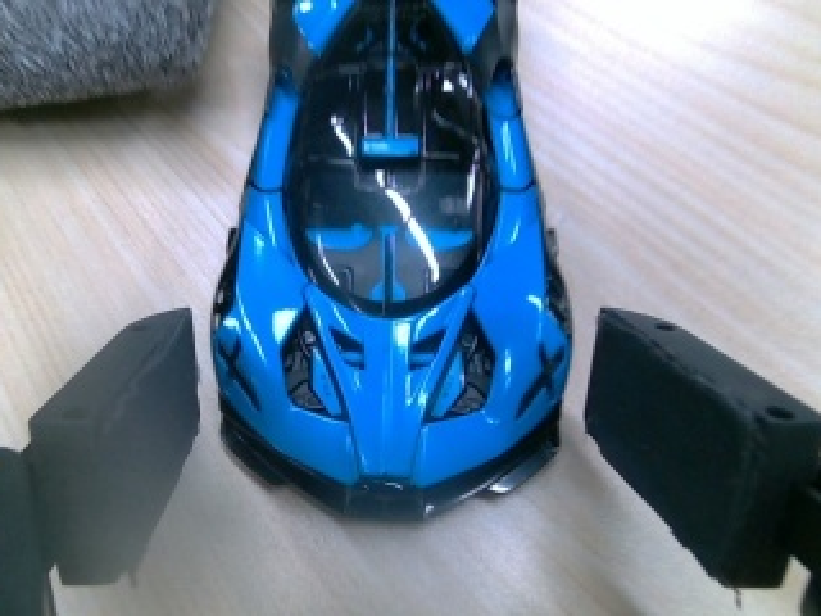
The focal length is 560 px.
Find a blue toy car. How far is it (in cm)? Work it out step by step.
Location: (391, 311)
Opposite edges: (229, 259), (552, 259)
Size in pixels = 552 - 229 = 323 px
Physical size ≈ 6.2 cm
Distance = focal length × physical size / size in pixels = 560 × 6.2 / 323 = 10.7 cm
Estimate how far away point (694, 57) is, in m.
0.171
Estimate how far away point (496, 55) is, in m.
0.122
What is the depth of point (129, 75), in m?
0.149
